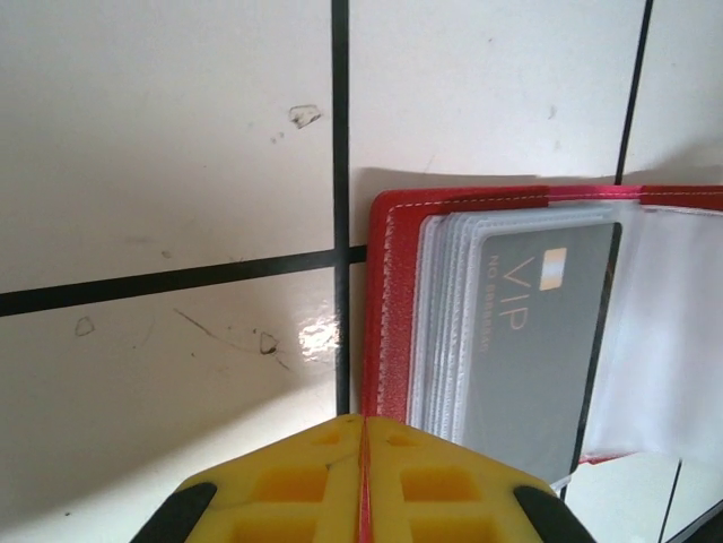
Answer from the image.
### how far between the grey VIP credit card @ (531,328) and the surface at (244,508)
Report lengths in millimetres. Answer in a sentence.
The real-world distance between the grey VIP credit card @ (531,328) and the surface at (244,508) is approximately 87mm.

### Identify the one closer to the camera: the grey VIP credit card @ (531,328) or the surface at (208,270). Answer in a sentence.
The grey VIP credit card @ (531,328) and the surface at (208,270) differ in depth, and the closer of them is the surface at (208,270).

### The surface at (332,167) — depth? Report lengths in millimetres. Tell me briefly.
The camera is separated from the surface at (332,167) by 94mm.

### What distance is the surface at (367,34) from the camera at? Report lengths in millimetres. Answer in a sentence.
In camera coordinates, the surface at (367,34) has a depth of 90mm.

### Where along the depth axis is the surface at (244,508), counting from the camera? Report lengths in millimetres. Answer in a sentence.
Relative to the camera, the surface at (244,508) sits at a depth of 59mm.

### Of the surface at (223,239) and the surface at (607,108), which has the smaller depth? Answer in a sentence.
Measured from the camera, the closer of the surface at (223,239) and the surface at (607,108) is the surface at (223,239).

